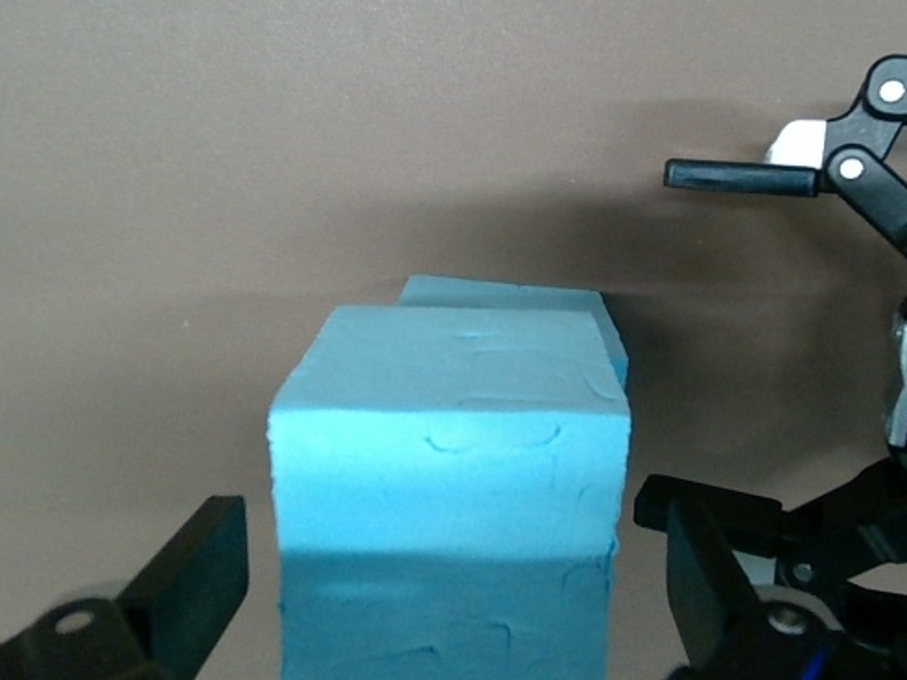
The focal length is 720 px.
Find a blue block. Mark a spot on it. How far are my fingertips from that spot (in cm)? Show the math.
Where the fingertips would meet: at (460, 515), depth ~ 16.4 cm
Blue block: at (448, 441), depth ~ 12.2 cm
Forward = object depth - fingertip depth = 12.2 - 16.4 = -4.2 cm
Right of the fingertips ~ 0.1 cm
Down from the fingertips ~ -2.9 cm
Distance = sqrt(forward**2 + right**2 + down**2) = sqrt((-4.2)**2 + 0.1**2 + (-2.9)**2) = 5.1 cm
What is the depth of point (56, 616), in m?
0.10
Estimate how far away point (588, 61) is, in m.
0.22
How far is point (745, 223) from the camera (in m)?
0.23
